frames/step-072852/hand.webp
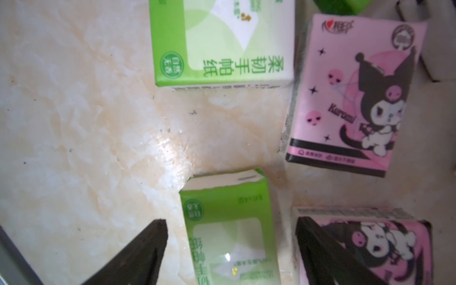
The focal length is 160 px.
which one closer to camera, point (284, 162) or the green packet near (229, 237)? The green packet near (229, 237)
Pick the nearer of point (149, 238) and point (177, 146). Point (149, 238)
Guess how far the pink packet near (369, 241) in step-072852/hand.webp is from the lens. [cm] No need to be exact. Approx. 9 cm
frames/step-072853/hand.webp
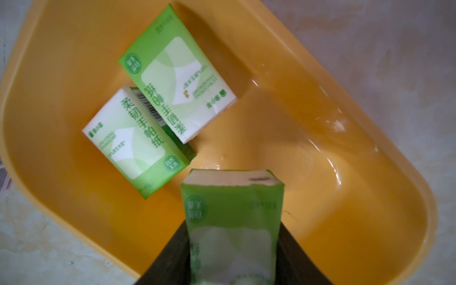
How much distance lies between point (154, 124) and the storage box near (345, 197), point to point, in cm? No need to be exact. Approx. 18 cm
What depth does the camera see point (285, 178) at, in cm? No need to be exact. Approx. 15 cm
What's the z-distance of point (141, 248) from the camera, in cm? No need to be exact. Approx. 12 cm
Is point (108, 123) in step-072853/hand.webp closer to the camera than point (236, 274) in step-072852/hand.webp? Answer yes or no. No
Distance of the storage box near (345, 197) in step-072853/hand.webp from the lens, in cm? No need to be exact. Approx. 15 cm
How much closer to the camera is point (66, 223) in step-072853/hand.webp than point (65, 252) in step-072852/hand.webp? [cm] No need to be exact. 3 cm
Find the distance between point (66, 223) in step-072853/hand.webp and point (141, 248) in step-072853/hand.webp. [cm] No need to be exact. Approx. 5 cm
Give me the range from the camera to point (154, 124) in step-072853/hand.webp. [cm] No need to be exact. Approx. 12 cm
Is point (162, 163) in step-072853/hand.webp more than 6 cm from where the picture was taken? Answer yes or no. Yes
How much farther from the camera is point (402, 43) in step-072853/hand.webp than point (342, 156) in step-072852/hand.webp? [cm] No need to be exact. 4 cm
